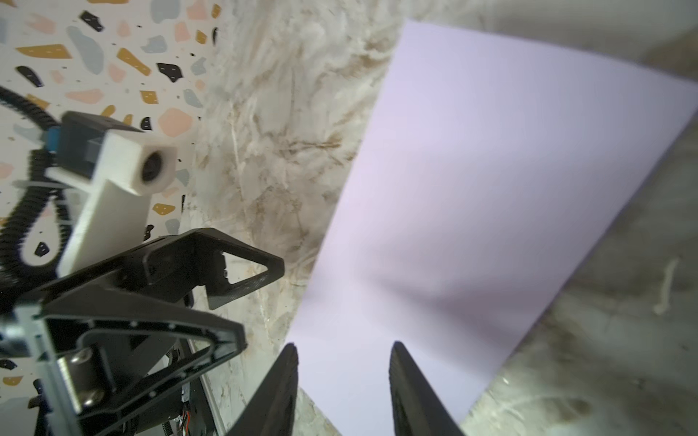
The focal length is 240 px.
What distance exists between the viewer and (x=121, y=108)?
18.48 inches

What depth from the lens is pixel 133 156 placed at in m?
0.136

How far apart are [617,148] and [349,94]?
0.162 metres

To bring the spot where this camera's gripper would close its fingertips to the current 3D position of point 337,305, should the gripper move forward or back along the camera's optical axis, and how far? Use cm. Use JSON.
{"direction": "forward", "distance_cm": 4.1}

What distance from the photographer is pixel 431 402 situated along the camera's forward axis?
2.56 inches

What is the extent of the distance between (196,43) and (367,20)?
1.626ft

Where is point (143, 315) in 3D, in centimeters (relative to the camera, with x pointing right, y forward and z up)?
(-9.3, 11.3, -4.3)

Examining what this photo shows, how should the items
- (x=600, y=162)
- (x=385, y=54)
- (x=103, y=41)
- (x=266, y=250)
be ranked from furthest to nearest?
(x=103, y=41) > (x=266, y=250) > (x=385, y=54) > (x=600, y=162)

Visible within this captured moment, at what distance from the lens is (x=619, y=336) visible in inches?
3.44

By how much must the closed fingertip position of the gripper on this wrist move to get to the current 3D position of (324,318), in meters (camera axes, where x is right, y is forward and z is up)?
(-0.010, 0.047, -0.005)

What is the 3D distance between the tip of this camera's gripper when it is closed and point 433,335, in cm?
4.3

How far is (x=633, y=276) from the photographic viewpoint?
0.087 m

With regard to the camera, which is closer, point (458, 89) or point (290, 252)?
point (458, 89)

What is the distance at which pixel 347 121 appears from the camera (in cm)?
19.6

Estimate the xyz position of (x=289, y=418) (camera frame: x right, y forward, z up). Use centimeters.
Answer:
(-1.8, 8.2, -6.3)

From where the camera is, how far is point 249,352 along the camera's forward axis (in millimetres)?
267

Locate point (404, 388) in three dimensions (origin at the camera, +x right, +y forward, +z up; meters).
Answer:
(0.018, 0.073, -0.048)

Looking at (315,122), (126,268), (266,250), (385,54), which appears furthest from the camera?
(266,250)

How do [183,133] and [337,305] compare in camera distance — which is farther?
[183,133]

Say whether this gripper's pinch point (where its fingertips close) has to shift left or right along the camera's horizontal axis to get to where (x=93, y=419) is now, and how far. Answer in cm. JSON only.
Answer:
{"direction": "left", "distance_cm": 11.5}

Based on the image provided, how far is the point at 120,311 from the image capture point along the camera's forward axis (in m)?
0.111

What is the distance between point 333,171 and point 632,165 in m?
0.161

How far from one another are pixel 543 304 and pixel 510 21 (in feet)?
0.412

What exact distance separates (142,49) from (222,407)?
0.590m

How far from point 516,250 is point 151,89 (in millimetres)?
648

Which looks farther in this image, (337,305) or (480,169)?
(337,305)

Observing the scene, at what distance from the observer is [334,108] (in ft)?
0.686
